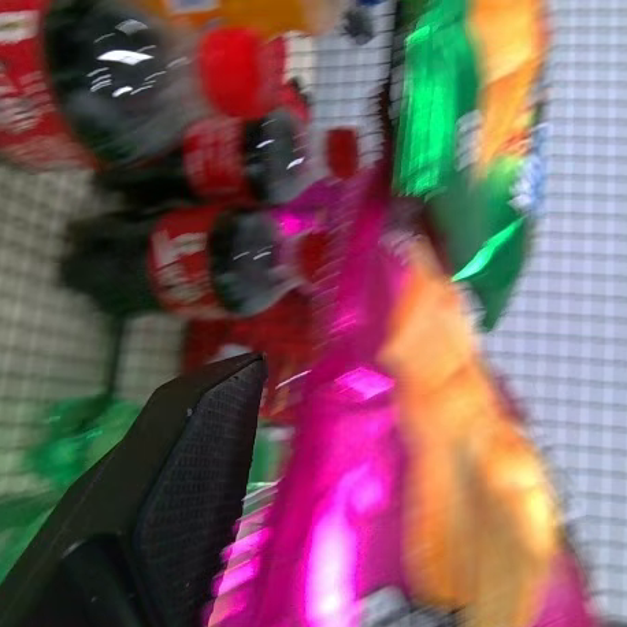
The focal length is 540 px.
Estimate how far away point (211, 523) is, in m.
0.074
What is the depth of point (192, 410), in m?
0.072
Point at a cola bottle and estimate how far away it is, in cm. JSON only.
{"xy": [195, 263], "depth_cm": 27.7}
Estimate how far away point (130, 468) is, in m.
0.063
